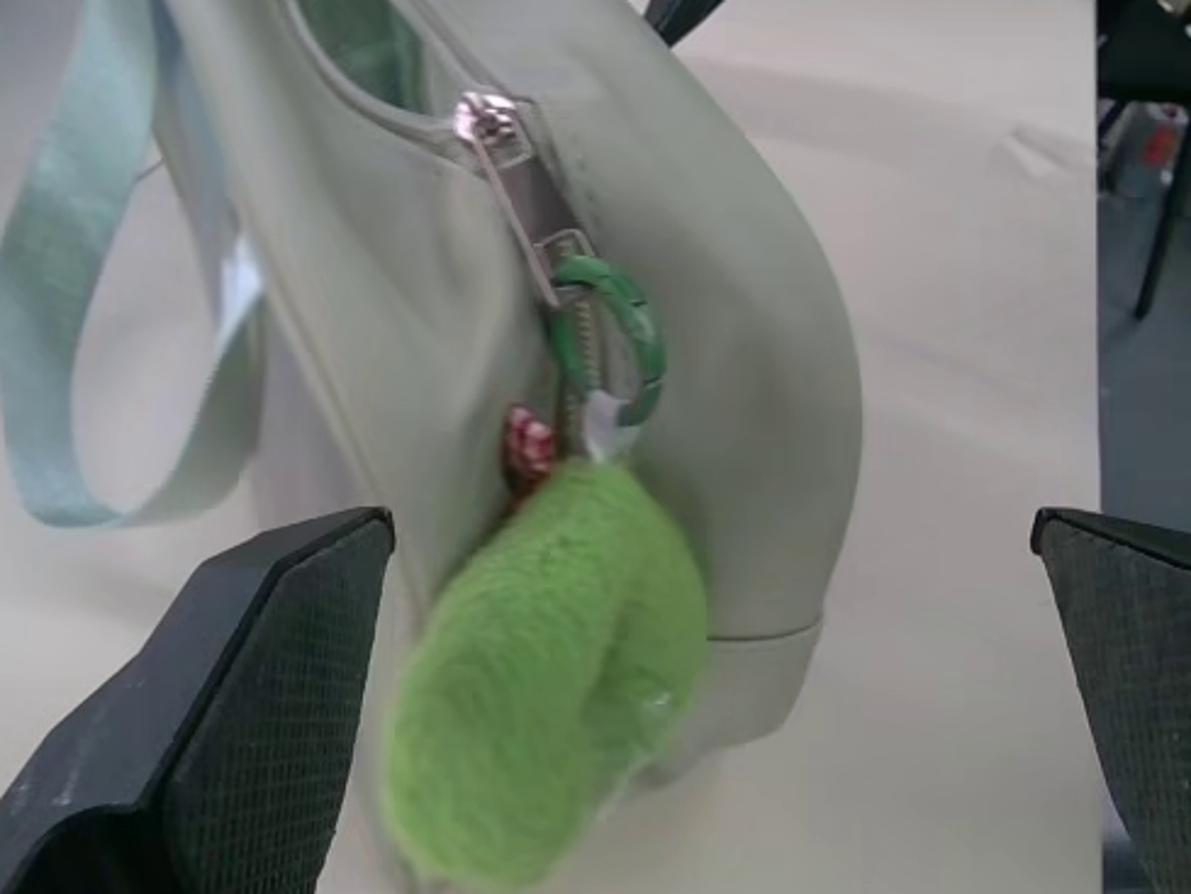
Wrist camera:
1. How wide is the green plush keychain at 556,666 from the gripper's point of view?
5.7 cm
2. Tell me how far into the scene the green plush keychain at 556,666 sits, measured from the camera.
12.0 cm
